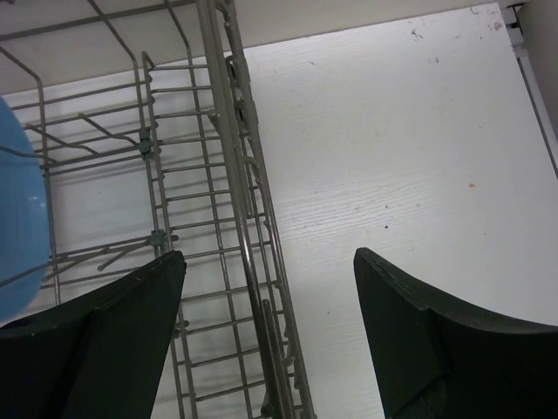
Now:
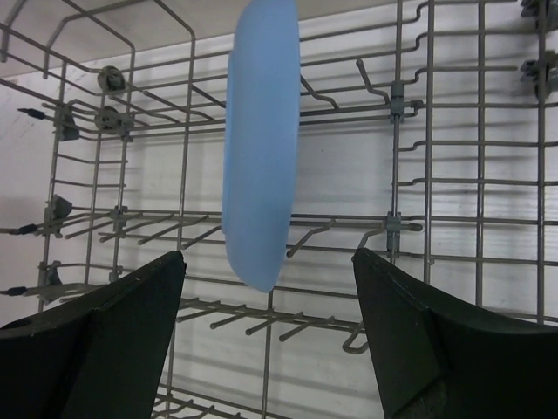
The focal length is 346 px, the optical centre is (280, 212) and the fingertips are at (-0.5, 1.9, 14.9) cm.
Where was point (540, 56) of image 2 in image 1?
[234, 102]
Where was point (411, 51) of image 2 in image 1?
[150, 104]
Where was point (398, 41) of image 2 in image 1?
[138, 97]
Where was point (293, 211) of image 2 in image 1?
[69, 248]
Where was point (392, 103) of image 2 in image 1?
[140, 144]
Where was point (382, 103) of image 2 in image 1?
[131, 145]
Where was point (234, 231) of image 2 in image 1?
out of view
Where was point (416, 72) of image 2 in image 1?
[153, 119]
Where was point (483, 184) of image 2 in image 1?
[213, 195]
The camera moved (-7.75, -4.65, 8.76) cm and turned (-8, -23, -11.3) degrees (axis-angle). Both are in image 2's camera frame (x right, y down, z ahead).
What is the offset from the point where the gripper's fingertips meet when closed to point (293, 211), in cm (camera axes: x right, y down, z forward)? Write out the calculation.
In image 1: (69, 248)
Lens distortion: small
With the camera's turn undone = (69, 248) rotated by (8, 23, 11.3) degrees = (230, 174)
Disparity in x = 230 - 293 = -63 px
Pixels from centre = 230 - 280 = -50 px
Depth = (focal length * move right - pixels from centre * move ahead) / disparity = (346 * (-7.75) - (-50) * 8.76) / (-63) = (-2681.5 - (-438)) / (-63) = -2243.5 / (-63) = 35.6 cm
Right of the camera = (x - centre x) * depth / focal length = (293 - 280) * 35.6 / 346 = 1.3 cm
Down from the camera = (y - centre y) * depth / focal length = (211 - 212) * 35.6 / 346 = -0.1 cm
Offset = (right, down, depth) - fingertips = (1.3, -0.1, 35.6) - (-0.5, 1.9, 14.9) = (1.8, -2.0, 20.7) cm
Would the fingertips close on that exact spot? no
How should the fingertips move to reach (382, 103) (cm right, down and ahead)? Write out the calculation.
In image 1: (131, 145)
Lens distortion: small
With the camera's turn undone = (131, 145) rotated by (8, 23, 11.3) degrees = (295, 86)
Disparity in x = 295 - 382 = -87 px
Pixels from centre = 295 - 280 = 15 px
Depth = (focal length * move right - pixels from centre * move ahead) / disparity = (346 * (-7.75) - 15 * 8.76) / (-87) = (-2681.5 - 131.4) / (-87) = -2812.9 / (-87) = 32.3 cm
Right of the camera = (x - centre x) * depth / focal length = (382 - 280) * 32.3 / 346 = 9.5 cm
Down from the camera = (y - centre y) * depth / focal length = (103 - 212) * 32.3 / 346 = -10.2 cm
Offset = (right, down, depth) - fingertips = (9.5, -10.2, 32.3) - (-0.5, 1.9, 14.9) = (10.0, -12.1, 17.4) cm
Would the fingertips close on that exact spot? no
